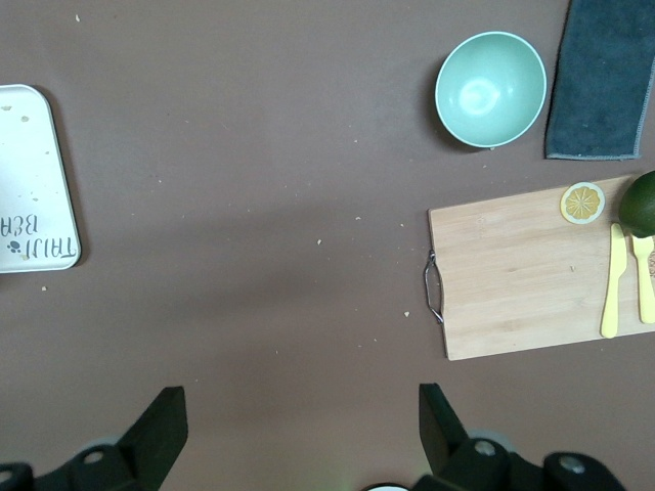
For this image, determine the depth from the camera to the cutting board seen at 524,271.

22.4 inches

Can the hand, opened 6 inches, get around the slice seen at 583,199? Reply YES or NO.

YES

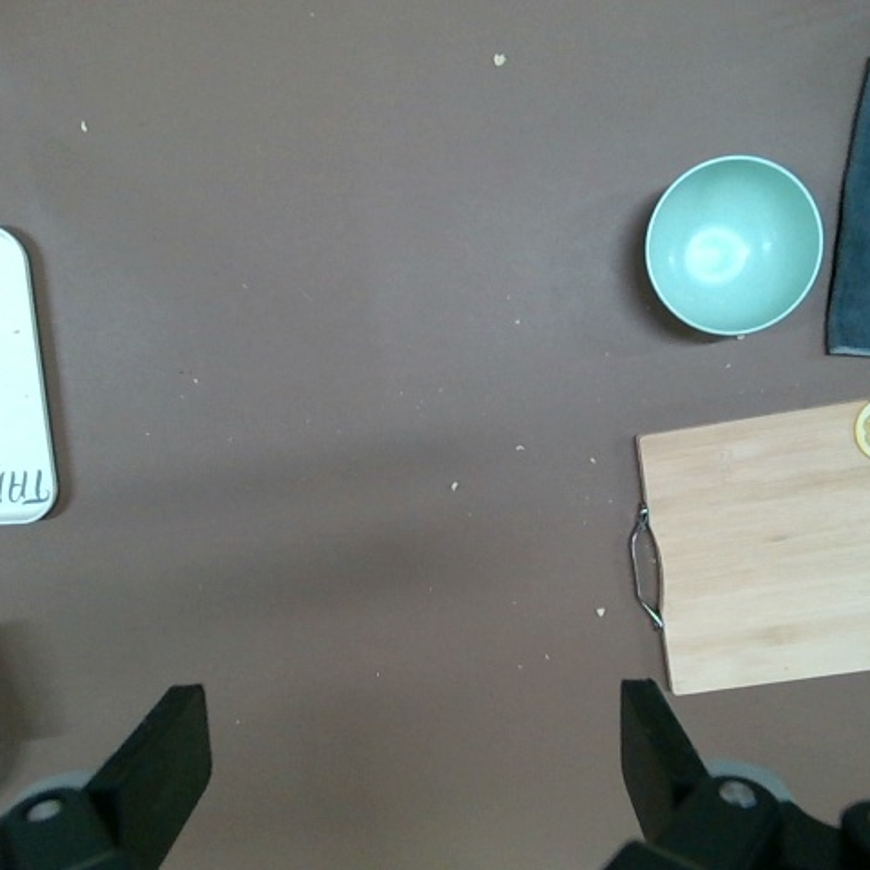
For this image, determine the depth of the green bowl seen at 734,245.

22.5 inches

